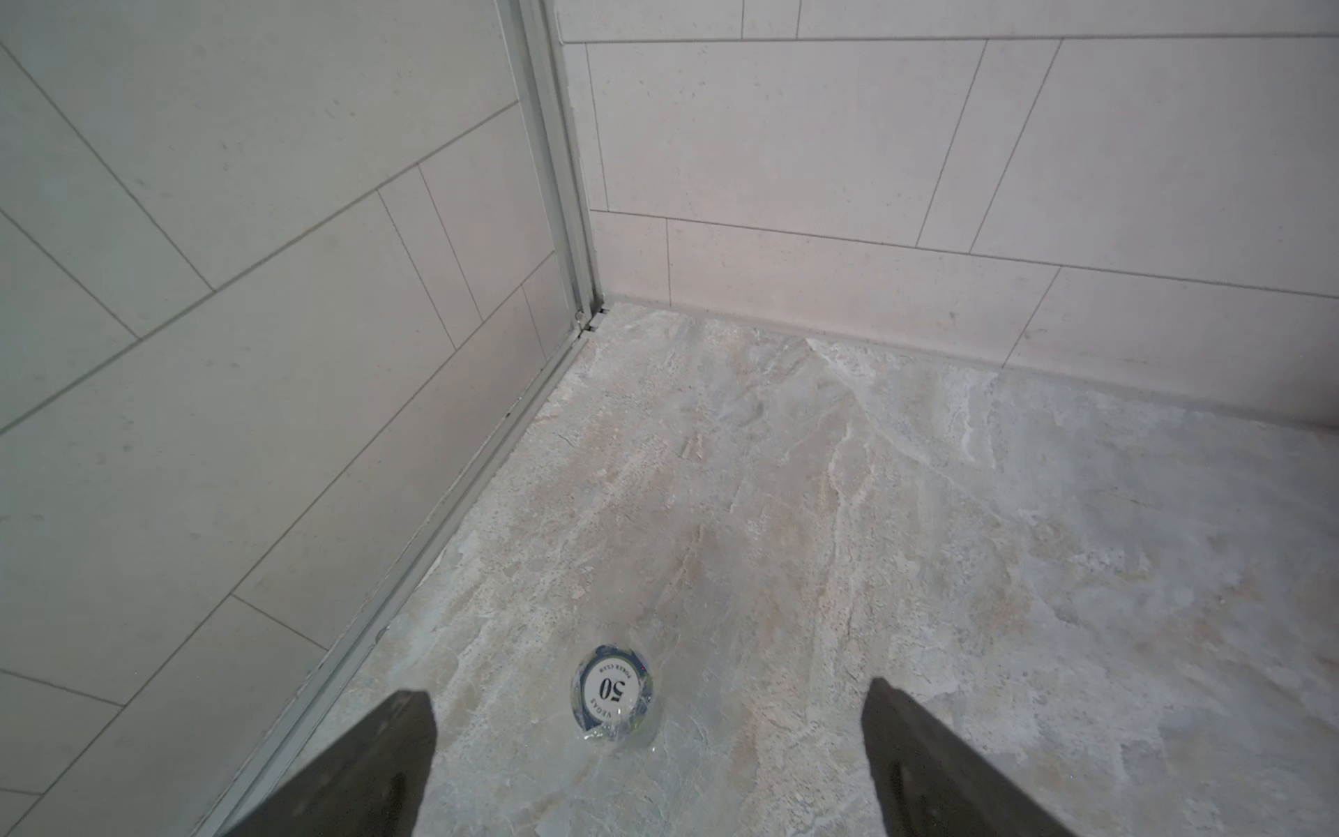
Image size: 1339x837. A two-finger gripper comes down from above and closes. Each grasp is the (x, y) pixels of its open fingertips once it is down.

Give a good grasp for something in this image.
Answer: [[570, 752], [667, 663]]

